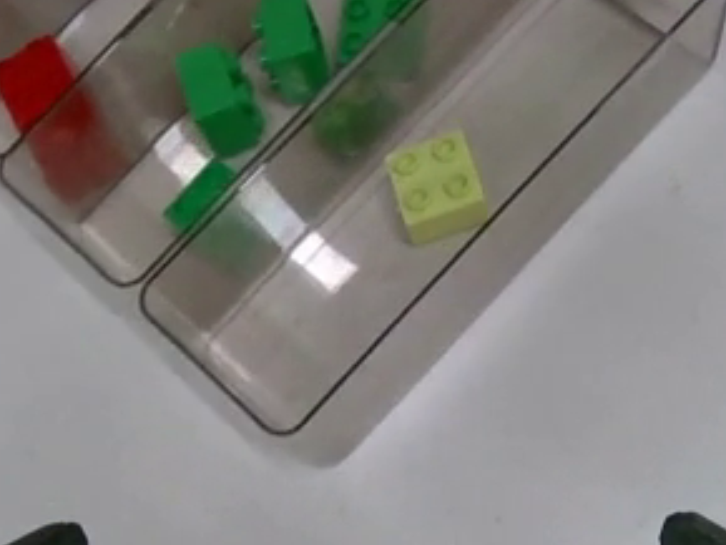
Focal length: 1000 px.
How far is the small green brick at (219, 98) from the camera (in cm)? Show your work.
Actual size ≈ 2.4 cm
Edge pixels: (192, 110), (250, 86)
Size in the image = √((250 − 192)² + (110 − 86)²) = 63 px
Distance from the camera = focal length × actual size ÷ size in the image = 1000 × 2.4 ÷ 63 = 38.1 cm
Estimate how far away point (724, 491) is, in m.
0.348
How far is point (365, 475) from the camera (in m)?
0.370
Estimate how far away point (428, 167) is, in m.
0.375
